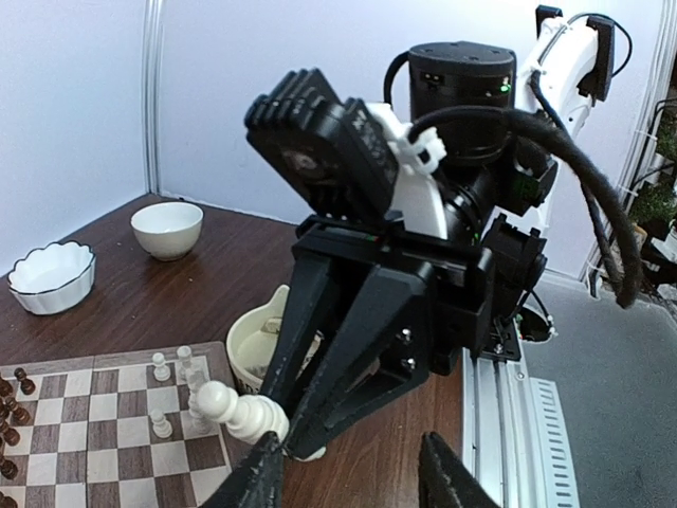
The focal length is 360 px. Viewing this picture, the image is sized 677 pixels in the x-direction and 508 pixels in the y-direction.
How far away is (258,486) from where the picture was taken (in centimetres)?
6.7

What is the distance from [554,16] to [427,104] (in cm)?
29.2

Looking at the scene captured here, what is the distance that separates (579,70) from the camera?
0.864 feet

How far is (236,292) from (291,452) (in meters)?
0.380

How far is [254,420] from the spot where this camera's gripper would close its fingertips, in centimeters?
3.5

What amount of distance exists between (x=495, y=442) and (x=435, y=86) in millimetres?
325

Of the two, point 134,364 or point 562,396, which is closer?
point 134,364

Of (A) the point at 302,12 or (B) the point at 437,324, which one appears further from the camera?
(A) the point at 302,12

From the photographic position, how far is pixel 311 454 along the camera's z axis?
0.417 feet

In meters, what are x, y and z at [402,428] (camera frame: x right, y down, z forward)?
(0.053, 0.159, 0.320)

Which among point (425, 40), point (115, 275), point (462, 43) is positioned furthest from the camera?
point (425, 40)

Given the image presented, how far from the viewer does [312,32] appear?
1.844 ft

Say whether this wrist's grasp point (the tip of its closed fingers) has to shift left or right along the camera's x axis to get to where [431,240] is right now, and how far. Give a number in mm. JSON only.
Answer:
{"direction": "right", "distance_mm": 34}

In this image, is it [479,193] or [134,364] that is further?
[134,364]

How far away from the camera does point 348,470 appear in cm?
27.4

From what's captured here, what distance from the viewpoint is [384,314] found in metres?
0.129

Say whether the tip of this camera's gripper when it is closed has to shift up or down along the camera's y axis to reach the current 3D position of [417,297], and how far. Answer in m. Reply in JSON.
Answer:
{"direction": "up", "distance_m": 0.041}

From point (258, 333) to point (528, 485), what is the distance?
328mm

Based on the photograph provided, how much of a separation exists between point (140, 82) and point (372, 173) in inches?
32.18

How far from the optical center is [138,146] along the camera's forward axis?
703mm

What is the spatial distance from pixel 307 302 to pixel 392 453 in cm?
22.3

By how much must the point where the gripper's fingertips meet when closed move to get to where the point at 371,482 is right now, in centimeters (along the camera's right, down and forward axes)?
(1.9, 13.3, 17.4)

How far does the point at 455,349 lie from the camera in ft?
0.531

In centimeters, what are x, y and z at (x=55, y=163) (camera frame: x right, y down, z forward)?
(-54.4, -18.8, 49.0)

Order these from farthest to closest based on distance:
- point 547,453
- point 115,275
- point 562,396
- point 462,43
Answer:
point 115,275, point 562,396, point 547,453, point 462,43

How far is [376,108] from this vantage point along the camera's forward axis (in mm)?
104

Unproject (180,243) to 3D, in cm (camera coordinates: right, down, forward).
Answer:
(-24.9, -3.1, 48.8)
